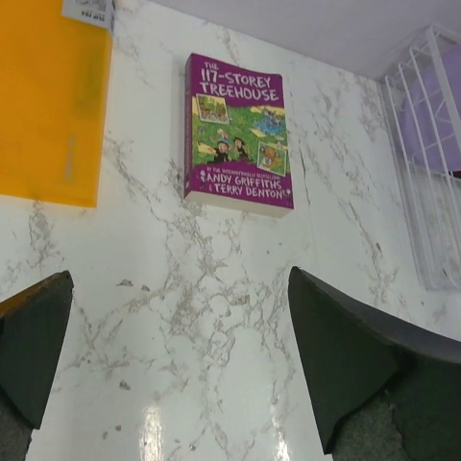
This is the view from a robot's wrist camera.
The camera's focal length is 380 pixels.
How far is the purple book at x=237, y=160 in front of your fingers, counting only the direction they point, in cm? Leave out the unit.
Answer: 26.1
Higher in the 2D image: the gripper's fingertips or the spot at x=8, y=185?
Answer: the spot at x=8, y=185
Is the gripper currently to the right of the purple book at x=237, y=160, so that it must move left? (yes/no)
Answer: no
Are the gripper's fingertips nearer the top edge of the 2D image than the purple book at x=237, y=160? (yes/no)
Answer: no
